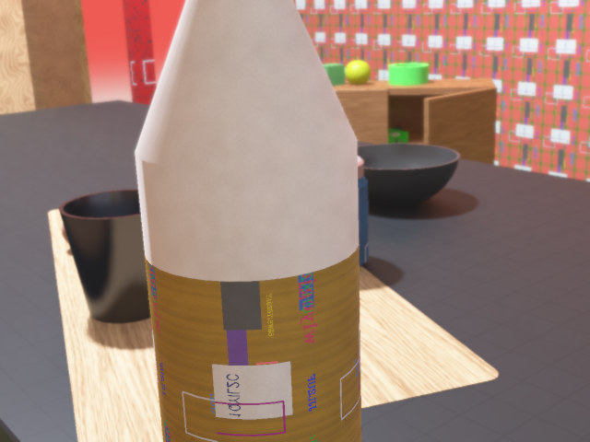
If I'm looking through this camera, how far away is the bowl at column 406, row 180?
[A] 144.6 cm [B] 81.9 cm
B
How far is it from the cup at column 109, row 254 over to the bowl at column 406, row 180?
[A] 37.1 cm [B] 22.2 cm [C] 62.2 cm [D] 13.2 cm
A
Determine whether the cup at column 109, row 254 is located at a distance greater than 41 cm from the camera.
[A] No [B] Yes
B
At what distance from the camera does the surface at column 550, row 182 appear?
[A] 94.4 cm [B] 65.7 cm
A
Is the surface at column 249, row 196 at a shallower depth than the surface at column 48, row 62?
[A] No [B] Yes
B
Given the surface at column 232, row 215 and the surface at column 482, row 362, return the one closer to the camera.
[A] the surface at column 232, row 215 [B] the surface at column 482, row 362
A
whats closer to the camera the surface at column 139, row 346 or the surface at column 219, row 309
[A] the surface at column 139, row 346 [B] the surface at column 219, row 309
B
